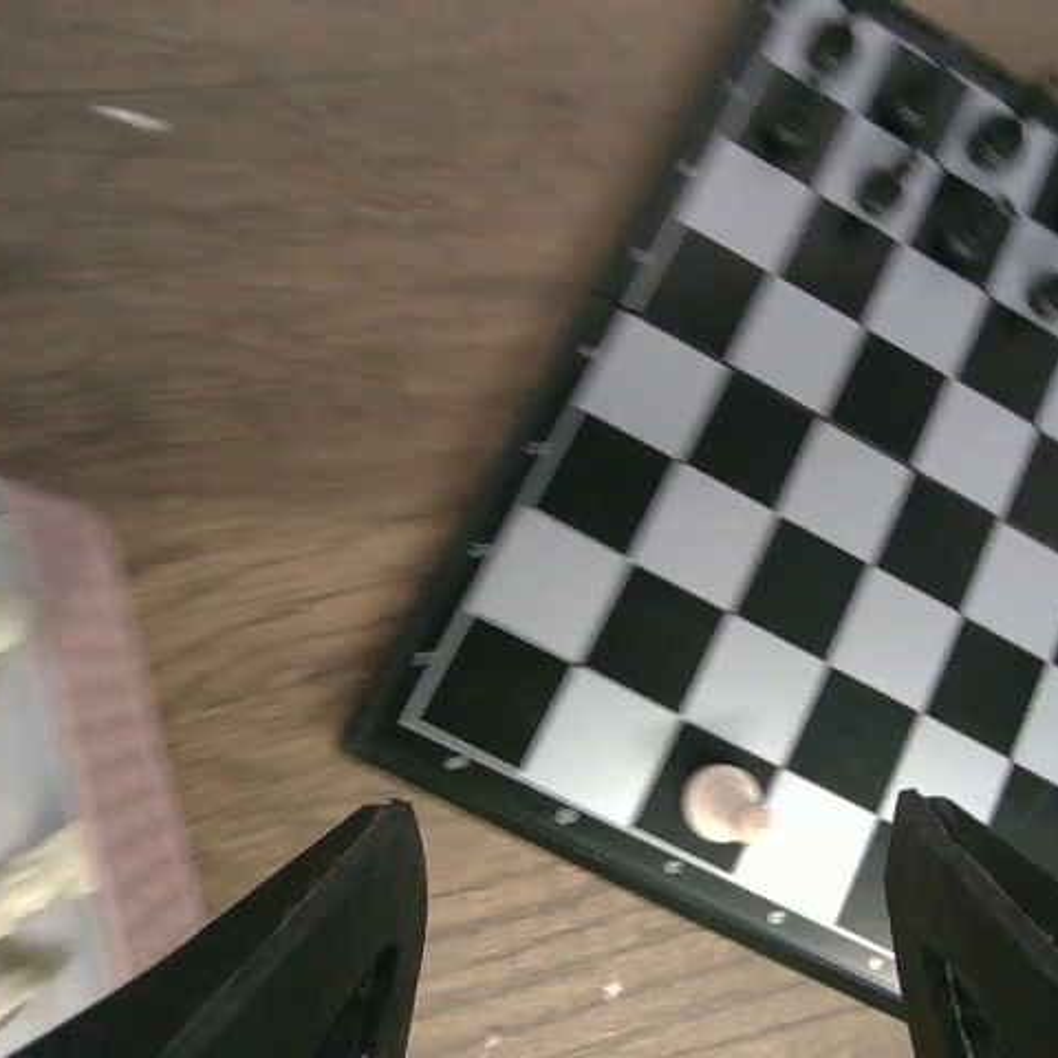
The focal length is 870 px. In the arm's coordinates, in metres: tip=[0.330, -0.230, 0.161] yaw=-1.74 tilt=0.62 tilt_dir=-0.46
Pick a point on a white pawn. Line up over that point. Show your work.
White pawn: pixel (724, 810)
Spot straight below the gripper: (554, 747)
Gap right in the image ≈ 0.042 m
Gap up in the image ≈ -0.015 m
Image right, in the arm's axes = (cos(yaw), sin(yaw)) = (cos(-1.74), sin(-1.74)) = (-0.168, -0.986)
Image up, in the arm's axes = (-sin(yaw), cos(yaw)) = (0.986, -0.168)
Move = gap right × image right + gap up × image up = 0.042 × (-0.168, -0.986) + (-0.015) × (0.986, -0.168) = (-0.022, -0.039) m
Goal = tip + move = (0.330, -0.230) + (-0.022, -0.039) = (0.308, -0.269) m
Distance to move = √((-0.022)² + (-0.039)²) = 0.045 m
Lined up to begin with (within 0.02 m)? 0.045 ≥ 0.02, so no
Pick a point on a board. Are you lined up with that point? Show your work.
Board: pixel (847, 527)
Spot straight below the gripper: (554, 747)
Gap right in the image ≈ 0.084 m
Gap up in the image ≈ 0.060 m
Image right, in the arm's axes = (cos(yaw), sin(yaw)) = (cos(-1.74), sin(-1.74)) = (-0.168, -0.986)
Image up, in the arm's axes = (-sin(yaw), cos(yaw)) = (0.986, -0.168)
Move = gap right × image right + gap up × image up = 0.084 × (-0.168, -0.986) + 0.060 × (0.986, -0.168) = (0.045, -0.093) m
Goal = tip + move = (0.330, -0.230) + (0.045, -0.093) = (0.375, -0.323) m
Distance to move = √(0.045² + (-0.093)²) = 0.103 m
Lined up (within 0.02 m)? 0.103 ≥ 0.02, so no
